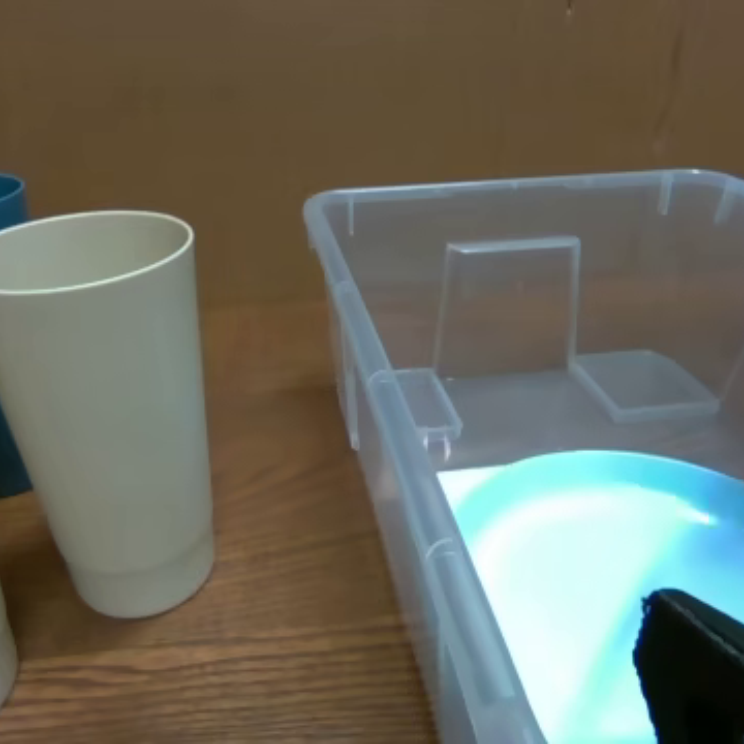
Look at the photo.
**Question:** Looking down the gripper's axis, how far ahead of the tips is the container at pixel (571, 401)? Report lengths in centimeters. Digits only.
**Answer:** 32.7

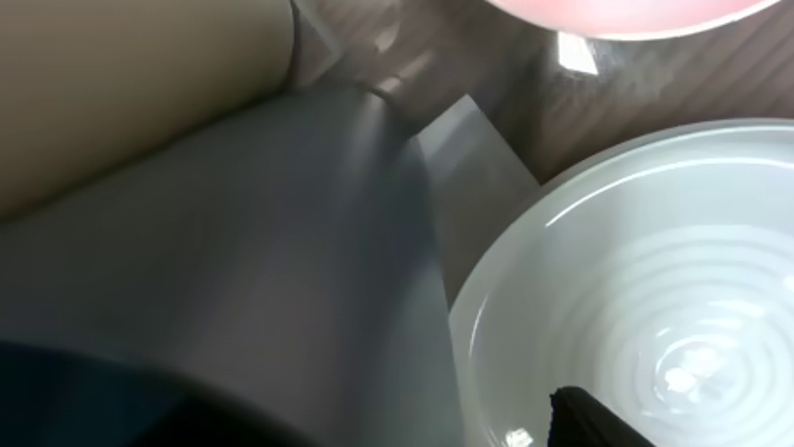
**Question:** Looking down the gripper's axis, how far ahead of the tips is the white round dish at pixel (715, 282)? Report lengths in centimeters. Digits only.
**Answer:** 9.3

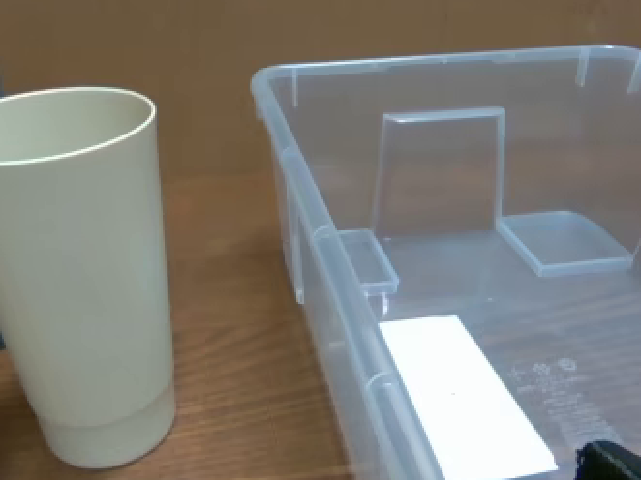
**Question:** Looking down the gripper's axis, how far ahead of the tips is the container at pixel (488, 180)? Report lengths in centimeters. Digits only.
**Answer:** 36.9

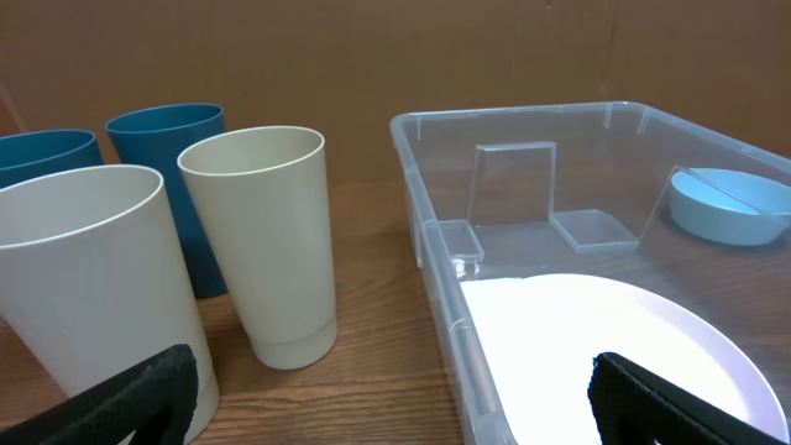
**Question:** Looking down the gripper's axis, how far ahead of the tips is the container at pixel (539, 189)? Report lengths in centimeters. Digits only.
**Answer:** 36.9

